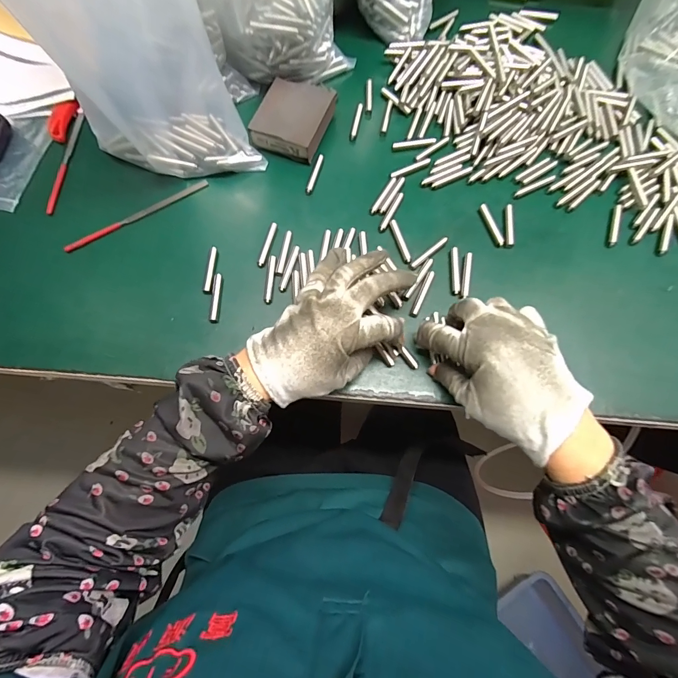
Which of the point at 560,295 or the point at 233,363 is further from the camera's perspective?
the point at 560,295

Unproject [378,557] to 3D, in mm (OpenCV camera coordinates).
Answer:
(32, 179, 296)

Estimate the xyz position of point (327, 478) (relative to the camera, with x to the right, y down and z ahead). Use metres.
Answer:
(-0.014, 0.169, 0.436)

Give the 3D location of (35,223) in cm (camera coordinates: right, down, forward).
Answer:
(-32.4, -12.3, 38.4)

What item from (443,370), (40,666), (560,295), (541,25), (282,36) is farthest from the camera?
(541,25)

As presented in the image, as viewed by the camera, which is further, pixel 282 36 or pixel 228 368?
pixel 282 36

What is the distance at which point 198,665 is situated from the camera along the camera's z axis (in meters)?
0.174

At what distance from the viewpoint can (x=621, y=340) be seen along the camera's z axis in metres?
0.331

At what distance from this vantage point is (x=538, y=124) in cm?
40.3

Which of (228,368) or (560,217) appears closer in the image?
(228,368)

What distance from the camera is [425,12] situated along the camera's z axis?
0.440m

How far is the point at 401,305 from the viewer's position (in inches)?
13.30

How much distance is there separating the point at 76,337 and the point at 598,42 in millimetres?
778

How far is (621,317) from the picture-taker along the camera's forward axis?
0.337 metres

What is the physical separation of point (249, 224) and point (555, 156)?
1.166ft

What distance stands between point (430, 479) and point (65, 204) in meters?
0.529

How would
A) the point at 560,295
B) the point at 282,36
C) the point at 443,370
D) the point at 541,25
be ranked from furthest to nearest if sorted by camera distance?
the point at 541,25 > the point at 282,36 > the point at 560,295 > the point at 443,370

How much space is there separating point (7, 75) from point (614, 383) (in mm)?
781

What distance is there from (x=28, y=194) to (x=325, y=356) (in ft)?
1.302

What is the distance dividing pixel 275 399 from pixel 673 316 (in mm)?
372

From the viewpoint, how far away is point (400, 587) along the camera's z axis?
257 mm

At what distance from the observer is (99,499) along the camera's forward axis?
0.229m

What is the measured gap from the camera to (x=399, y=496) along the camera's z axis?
0.392 meters
